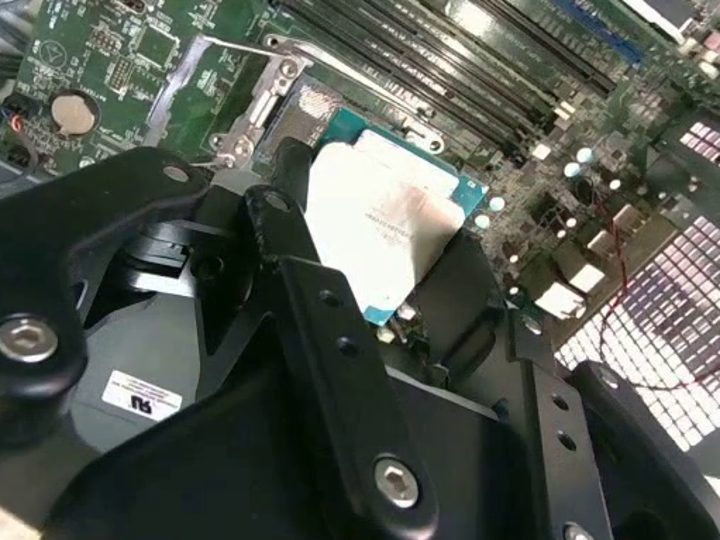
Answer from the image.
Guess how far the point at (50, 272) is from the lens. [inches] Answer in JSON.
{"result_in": 2.7}
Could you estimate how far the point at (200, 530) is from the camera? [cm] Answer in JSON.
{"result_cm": 5.7}
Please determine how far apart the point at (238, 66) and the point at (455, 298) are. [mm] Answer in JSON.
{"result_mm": 177}
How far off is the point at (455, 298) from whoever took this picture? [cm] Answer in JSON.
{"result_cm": 13.9}
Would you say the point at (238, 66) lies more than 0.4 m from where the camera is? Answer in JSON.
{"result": false}
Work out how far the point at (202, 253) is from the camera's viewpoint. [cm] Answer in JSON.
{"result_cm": 10.6}
